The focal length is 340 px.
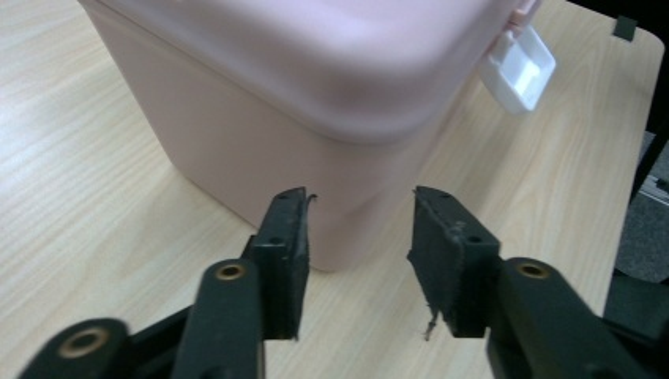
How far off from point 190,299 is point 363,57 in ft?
0.53

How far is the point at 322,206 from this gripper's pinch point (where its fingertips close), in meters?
0.02

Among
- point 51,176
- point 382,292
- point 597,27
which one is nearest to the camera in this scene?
point 382,292

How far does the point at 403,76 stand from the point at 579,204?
8.97 inches

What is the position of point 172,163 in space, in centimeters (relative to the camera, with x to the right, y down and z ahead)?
(-10.4, -1.7, 22.1)

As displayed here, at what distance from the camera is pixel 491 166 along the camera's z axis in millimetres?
254

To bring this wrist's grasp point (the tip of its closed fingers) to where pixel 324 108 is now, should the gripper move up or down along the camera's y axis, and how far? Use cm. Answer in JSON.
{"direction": "up", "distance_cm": 2.8}

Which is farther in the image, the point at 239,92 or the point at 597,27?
the point at 597,27

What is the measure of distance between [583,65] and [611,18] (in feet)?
0.40

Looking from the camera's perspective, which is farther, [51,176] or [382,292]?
[51,176]

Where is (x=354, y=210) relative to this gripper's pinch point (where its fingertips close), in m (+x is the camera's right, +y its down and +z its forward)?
(-0.002, 0.002, 0.027)

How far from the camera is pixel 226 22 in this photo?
0.301 ft

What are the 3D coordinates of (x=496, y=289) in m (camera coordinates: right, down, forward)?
(0.034, 0.021, 0.070)

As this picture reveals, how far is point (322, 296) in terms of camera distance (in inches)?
7.54

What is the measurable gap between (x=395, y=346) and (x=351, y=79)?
148 millimetres

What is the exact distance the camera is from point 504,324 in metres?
0.07

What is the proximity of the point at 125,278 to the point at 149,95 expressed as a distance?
101mm

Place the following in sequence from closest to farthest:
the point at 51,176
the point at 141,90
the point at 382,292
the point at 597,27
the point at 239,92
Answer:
the point at 239,92 < the point at 141,90 < the point at 382,292 < the point at 51,176 < the point at 597,27

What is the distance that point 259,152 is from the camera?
12.4 centimetres

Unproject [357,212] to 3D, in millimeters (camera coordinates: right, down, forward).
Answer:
(10, 10, 141)

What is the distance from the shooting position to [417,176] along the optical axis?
24.0 centimetres

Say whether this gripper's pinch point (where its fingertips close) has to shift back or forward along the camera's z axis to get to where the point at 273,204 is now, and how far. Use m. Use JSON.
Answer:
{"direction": "back", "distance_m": 0.020}

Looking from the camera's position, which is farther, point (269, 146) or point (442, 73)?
point (269, 146)

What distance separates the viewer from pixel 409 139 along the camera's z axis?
0.348 feet

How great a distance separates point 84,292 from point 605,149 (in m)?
0.38

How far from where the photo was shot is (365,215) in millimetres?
146

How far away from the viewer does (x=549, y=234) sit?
0.23 m
